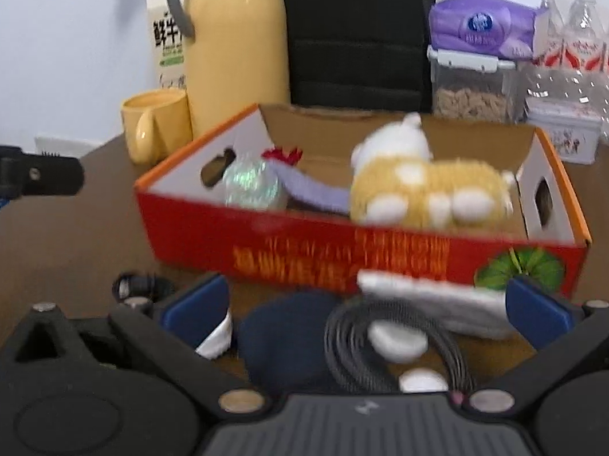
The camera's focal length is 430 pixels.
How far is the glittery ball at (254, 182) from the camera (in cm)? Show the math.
Physical span: about 4.8 cm
Endpoints: (224, 188), (278, 179)
Span in the image = sqrt((278 - 224)^2 + (188 - 179)^2) = 55 px
Depth = focal length * physical span / span in the image = 430 * 4.8 / 55 = 37.5 cm
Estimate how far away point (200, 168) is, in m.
0.375
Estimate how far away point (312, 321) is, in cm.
23.5
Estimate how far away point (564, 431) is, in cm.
4.6
